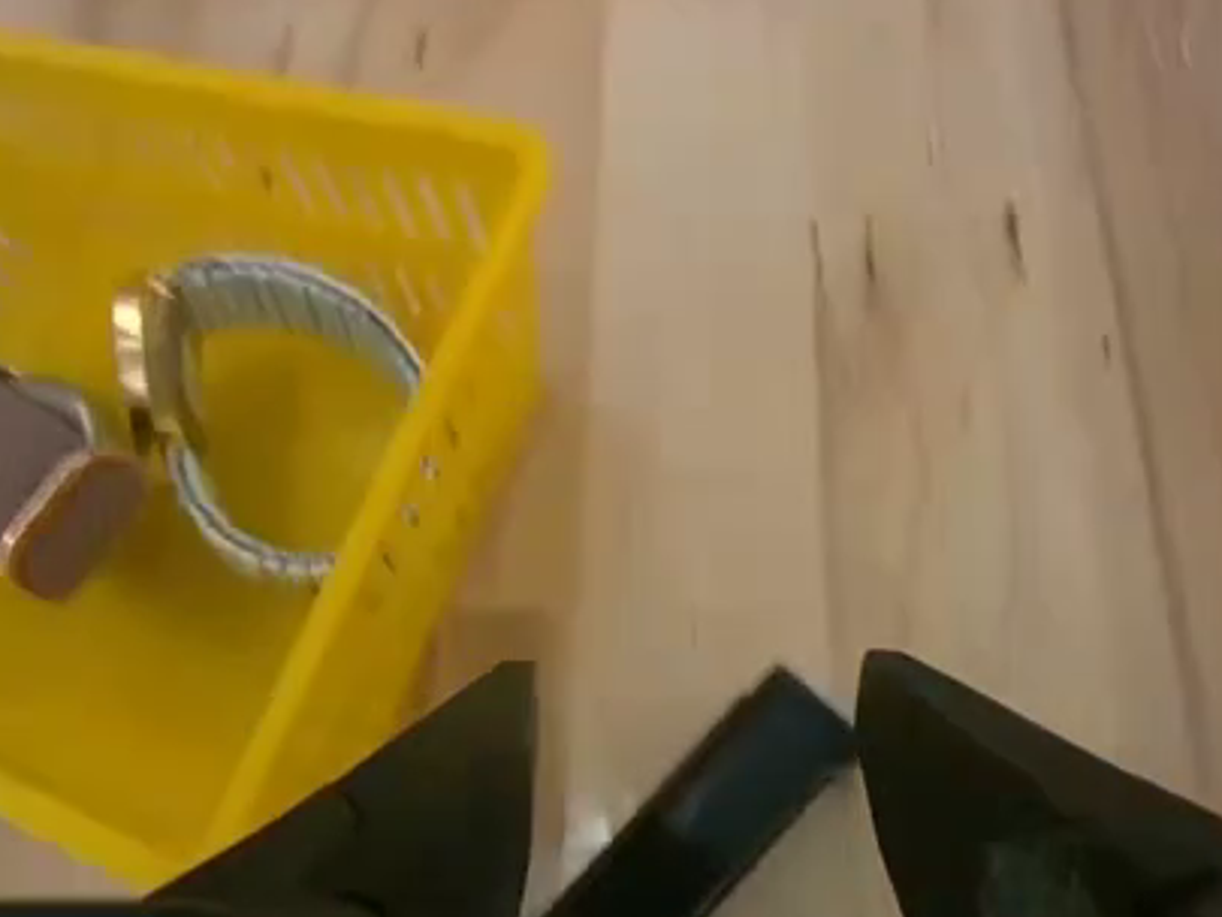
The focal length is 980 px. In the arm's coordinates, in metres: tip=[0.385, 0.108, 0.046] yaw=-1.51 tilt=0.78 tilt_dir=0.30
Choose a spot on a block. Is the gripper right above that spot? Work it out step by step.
Block: pixel (689, 834)
Going straight down, the gripper lands at: (753, 760)
Offset right in the picture ≈ -0.010 m
Offset up in the picture ≈ -0.010 m
Picture right, in the arm's axes = (cos(yaw), sin(yaw)) = (cos(-1.51), sin(-1.51)) = (0.061, -0.998)
Picture up, in the arm's axes = (-sin(yaw), cos(yaw)) = (0.998, 0.061)
Move = offset right × picture right + offset up × picture up = -0.010 × (0.061, -0.998) + (-0.010) × (0.998, 0.061) = (-0.011, 0.009) m
Target = tip + move = (0.385, 0.108) + (-0.011, 0.009) = (0.374, 0.117) m
Distance to move = √((-0.011)² + 0.009²) = 0.014 m
Lined up (within 0.02 m)? 0.014 < 0.02, so yes
